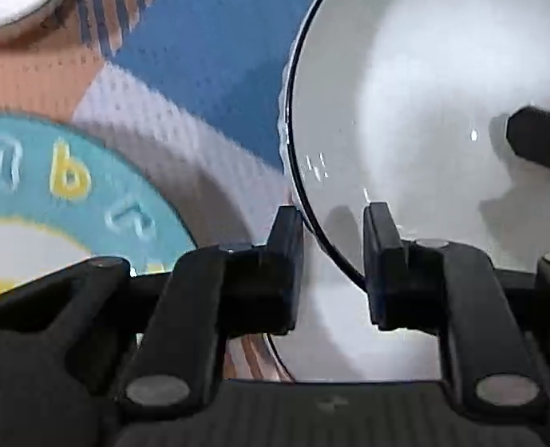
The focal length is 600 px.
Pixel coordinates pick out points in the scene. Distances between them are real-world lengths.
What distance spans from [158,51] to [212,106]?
45 mm

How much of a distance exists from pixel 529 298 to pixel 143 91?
275mm

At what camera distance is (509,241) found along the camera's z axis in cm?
19.8

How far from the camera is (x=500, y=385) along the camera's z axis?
2.55 inches

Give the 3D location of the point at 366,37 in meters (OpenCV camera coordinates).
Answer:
(0.029, -0.060, 0.183)

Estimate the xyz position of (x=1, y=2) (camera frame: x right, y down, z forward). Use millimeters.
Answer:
(-158, -115, 294)

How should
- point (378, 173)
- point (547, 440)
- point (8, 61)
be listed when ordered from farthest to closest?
point (8, 61)
point (378, 173)
point (547, 440)

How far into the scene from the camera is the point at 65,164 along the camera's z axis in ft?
0.88

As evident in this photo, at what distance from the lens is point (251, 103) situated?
34.3 cm

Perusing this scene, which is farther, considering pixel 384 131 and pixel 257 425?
pixel 384 131

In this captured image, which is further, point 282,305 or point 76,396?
point 282,305

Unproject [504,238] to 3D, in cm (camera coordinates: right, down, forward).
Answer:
(7.9, 0.8, 19.8)

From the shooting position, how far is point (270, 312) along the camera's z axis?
0.11 m

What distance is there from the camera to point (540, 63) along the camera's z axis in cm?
19.2

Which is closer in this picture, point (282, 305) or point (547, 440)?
point (547, 440)

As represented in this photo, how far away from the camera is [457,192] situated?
20.1 centimetres

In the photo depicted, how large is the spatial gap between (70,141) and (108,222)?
4.2cm

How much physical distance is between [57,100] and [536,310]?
0.934ft

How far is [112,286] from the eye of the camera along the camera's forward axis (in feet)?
0.30

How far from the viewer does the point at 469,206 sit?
20.1 cm

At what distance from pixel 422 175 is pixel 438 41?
4.7 cm

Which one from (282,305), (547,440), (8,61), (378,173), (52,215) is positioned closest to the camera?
(547,440)

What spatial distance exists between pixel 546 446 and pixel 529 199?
0.526 ft
